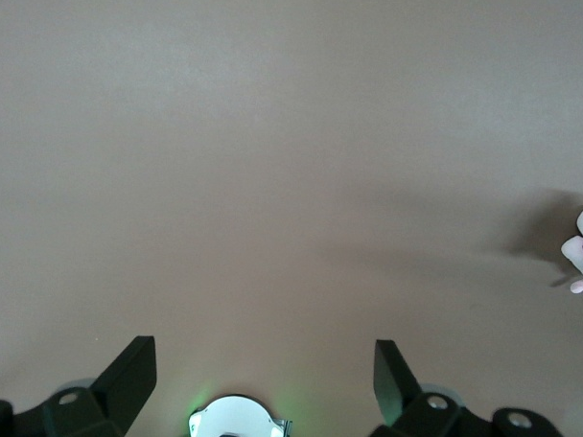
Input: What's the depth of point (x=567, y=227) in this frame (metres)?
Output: ~0.568 m
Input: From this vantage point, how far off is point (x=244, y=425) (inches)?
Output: ~26.8 in
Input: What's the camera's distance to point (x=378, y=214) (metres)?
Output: ~0.578 m
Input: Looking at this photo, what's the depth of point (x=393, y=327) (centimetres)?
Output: ~62.6 cm
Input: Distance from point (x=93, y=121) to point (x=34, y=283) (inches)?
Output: ~12.2 in
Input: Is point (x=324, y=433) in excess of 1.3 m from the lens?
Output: no
